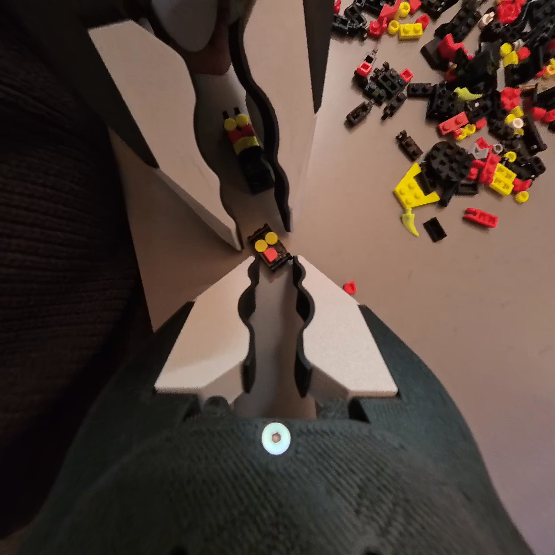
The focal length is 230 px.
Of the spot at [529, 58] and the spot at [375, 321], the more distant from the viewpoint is the spot at [529, 58].
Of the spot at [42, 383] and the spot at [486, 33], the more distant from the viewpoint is the spot at [486, 33].
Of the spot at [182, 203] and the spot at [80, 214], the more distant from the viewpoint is the spot at [182, 203].
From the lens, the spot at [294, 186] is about 12.2 centimetres away.
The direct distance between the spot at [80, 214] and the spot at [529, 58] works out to 31.3 centimetres.
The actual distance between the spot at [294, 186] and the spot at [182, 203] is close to 7.9 centimetres.
